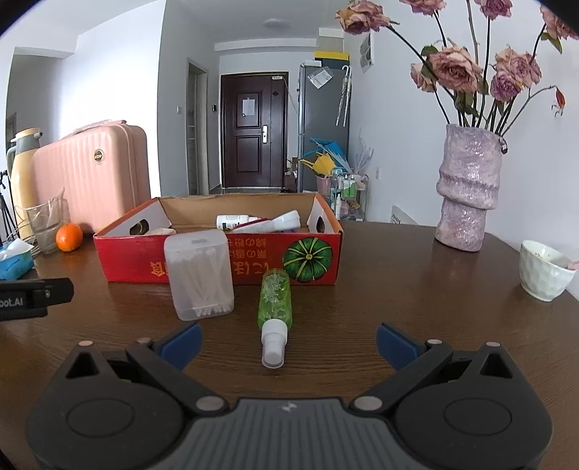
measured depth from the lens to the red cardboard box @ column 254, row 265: 0.3 m
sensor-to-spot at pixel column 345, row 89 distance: 2.4 m
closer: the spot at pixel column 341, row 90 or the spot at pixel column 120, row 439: the spot at pixel column 120, row 439
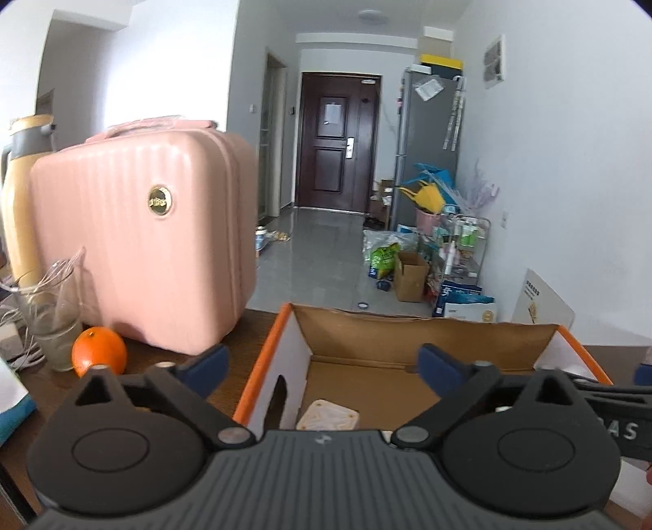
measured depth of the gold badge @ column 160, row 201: 0.2 m
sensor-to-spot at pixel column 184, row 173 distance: 0.2 m
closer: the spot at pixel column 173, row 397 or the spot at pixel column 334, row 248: the spot at pixel column 173, row 397
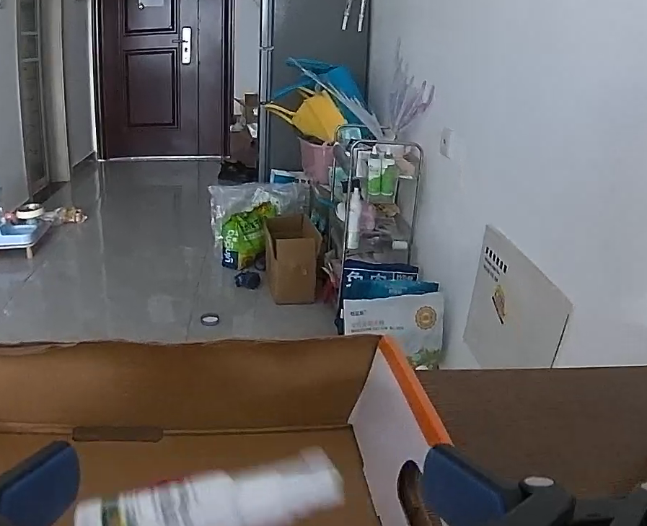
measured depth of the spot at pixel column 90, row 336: 1.8 m
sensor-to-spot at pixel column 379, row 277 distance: 1.8 m
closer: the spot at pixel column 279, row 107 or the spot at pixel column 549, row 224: the spot at pixel column 549, row 224
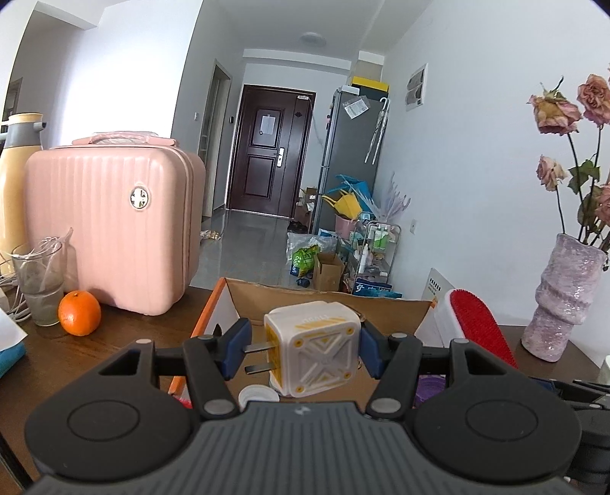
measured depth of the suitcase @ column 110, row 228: 0.3 m
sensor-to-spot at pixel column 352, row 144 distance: 2.7 m
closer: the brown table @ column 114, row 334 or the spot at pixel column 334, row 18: the brown table @ column 114, row 334
